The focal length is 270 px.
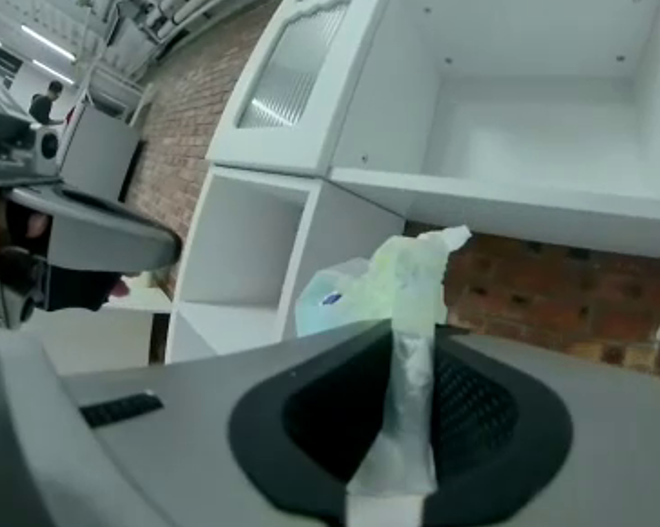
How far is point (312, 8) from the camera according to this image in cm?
35.6

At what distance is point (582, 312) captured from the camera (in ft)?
1.15

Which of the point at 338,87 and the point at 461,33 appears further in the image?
the point at 461,33

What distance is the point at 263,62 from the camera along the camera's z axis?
16.50 inches

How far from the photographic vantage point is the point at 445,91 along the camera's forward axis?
44.0cm

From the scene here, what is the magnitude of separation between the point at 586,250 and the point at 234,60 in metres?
1.74

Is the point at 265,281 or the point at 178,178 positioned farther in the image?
the point at 178,178

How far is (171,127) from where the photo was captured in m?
1.66

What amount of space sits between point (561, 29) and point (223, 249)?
2.280 feet

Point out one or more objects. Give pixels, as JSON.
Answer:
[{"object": "pack", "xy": [367, 277]}]

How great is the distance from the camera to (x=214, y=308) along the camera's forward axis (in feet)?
1.74

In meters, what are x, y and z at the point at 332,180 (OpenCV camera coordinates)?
(0.001, -0.090, 0.294)

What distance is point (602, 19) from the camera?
0.15 m

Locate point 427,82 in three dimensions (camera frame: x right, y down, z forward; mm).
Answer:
(165, -326, 399)

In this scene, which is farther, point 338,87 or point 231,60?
point 231,60

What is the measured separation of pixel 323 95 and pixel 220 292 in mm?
421

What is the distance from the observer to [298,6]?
38.1cm

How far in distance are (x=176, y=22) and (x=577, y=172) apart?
120.24 inches
